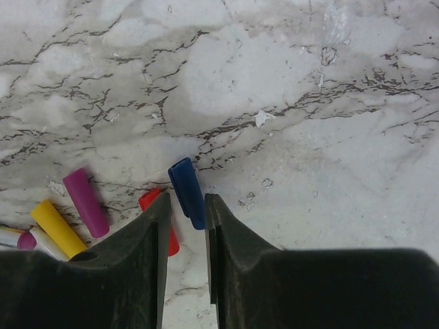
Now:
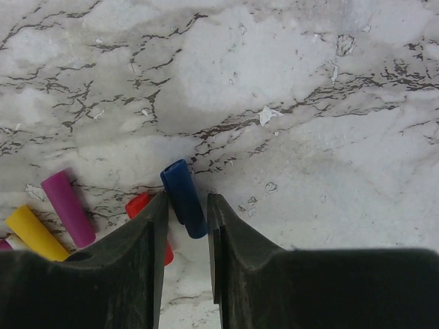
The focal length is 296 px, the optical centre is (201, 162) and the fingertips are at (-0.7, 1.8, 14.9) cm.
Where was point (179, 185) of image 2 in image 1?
[184, 181]
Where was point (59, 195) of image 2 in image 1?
[78, 191]
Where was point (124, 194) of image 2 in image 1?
[136, 189]
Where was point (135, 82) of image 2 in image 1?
[146, 89]
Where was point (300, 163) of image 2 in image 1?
[293, 160]
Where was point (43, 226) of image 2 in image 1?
[63, 219]
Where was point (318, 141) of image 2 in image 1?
[309, 140]
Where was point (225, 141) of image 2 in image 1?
[226, 141]
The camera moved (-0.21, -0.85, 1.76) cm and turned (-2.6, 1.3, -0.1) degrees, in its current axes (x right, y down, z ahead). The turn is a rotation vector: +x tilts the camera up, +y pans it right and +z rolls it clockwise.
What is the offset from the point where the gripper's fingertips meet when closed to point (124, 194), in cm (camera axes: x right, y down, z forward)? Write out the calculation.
In image 1: (136, 189)
Lens distortion: small
Without the rotation = (136, 189) rotated by (2.6, -1.3, 0.1) degrees = (129, 175)
Shift in y = 175 - 194 = -19 px
Pixels from centre = 175 - 162 = 13 px
Depth = (focal length * move down - pixels from centre * move ahead) / shift = (296 * (-0.85) - 13 * 1.76) / (-19) = (-251.6 - 22.88) / (-19) = -274.48 / (-19) = 14.4 cm
Right of the camera = (x - centre x) * depth / focal length = (124 - 201) * 14.4 / 296 = -3.7 cm
Down from the camera = (y - centre y) * depth / focal length = (194 - 162) * 14.4 / 296 = 1.6 cm
From the fingertips = (right, down, depth) - fingertips = (-3.7, 1.6, 14.4) - (-0.7, 1.8, 14.9) = (-3.0, -0.2, -0.5) cm
Would closing now pinch that exact spot? maybe
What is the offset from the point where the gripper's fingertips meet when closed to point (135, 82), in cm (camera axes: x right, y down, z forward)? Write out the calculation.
In image 1: (146, 89)
Lens distortion: small
Without the rotation = (146, 89) rotated by (2.6, -1.3, 0.1) degrees = (138, 74)
Shift in y = 74 - 82 = -8 px, too small to triangulate
Depth by eye ~ 13.0 cm
Right of the camera = (x - centre x) * depth / focal length = (135 - 201) * 13.0 / 296 = -2.9 cm
Down from the camera = (y - centre y) * depth / focal length = (82 - 162) * 13.0 / 296 = -3.5 cm
From the fingertips = (right, down, depth) - fingertips = (-2.9, -3.5, 13.0) - (-0.7, 1.8, 14.9) = (-2.2, -5.3, -1.9) cm
Would closing now pinch that exact spot? no
